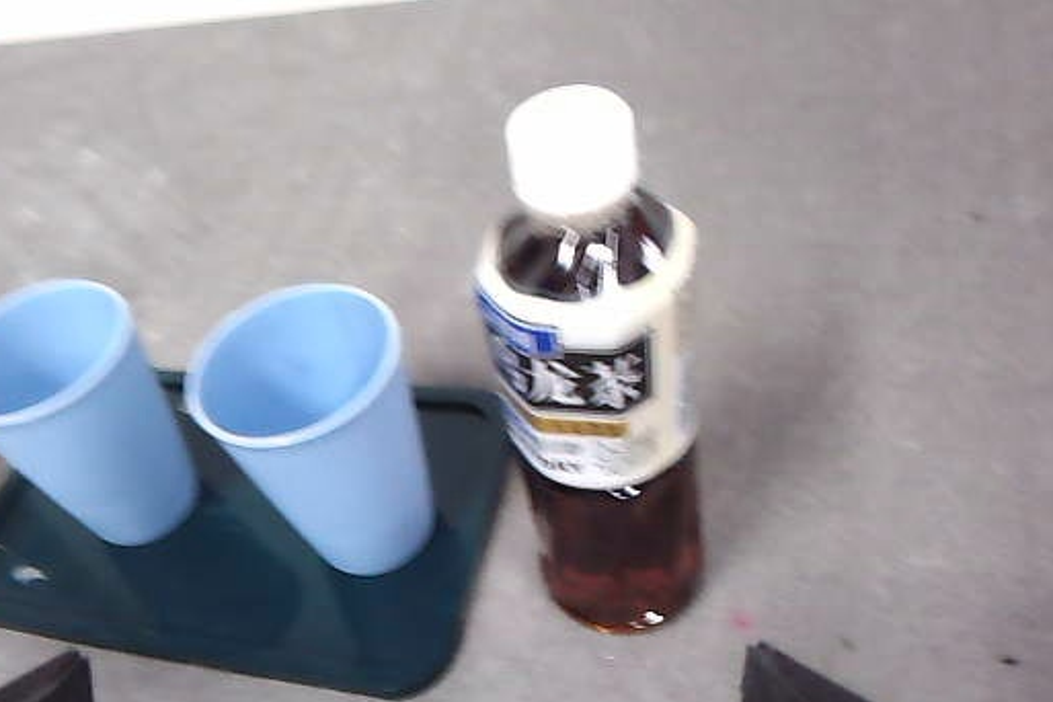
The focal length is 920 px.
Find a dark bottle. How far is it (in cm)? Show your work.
Position in the image: (596, 356)
Edges: (493, 360), (682, 356)
Size in the image = √((682 − 493)² + (360 − 356)²) = 189 px
True size ≈ 5.3 cm
Distance from the camera = focal length × true size ÷ size in the image = 920 × 5.3 ÷ 189 = 25.8 cm
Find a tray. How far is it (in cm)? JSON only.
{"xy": [226, 581], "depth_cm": 42.2}
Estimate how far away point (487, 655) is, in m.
0.37
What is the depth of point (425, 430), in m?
0.45
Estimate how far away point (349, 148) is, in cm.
63.0
